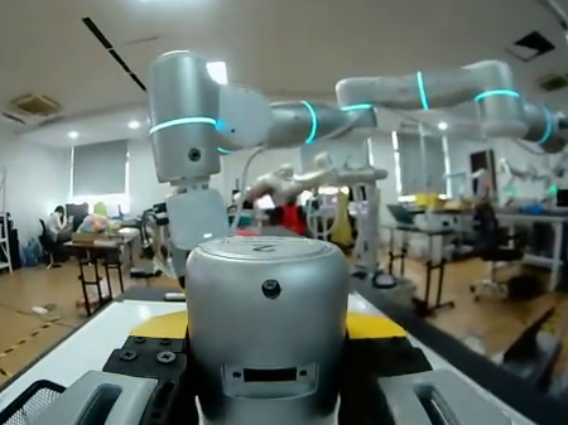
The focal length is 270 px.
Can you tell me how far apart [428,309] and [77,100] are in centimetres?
494.4

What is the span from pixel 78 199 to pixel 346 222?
16.107 feet

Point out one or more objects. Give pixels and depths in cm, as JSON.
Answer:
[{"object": "probe", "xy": [269, 353], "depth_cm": 6.7}]

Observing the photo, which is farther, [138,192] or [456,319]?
[138,192]

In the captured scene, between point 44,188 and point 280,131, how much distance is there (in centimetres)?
545.9

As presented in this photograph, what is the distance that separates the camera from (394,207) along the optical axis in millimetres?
2452

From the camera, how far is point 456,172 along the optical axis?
438.0 cm

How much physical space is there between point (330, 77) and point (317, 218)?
240.4 cm

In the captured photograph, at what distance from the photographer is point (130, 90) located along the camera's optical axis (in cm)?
294.6

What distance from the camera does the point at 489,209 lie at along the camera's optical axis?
2013mm

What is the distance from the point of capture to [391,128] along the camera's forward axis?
15.225 feet

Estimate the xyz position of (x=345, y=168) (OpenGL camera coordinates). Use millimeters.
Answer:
(480, 341, -2036)

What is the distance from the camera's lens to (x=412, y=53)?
8.034 ft

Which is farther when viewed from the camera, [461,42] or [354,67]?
[354,67]

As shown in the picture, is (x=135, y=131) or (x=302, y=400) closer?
(x=302, y=400)

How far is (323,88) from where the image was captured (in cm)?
358.6

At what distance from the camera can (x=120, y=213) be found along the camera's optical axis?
163.13 inches

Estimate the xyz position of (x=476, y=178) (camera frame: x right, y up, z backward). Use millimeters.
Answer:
(3908, 627, -4371)
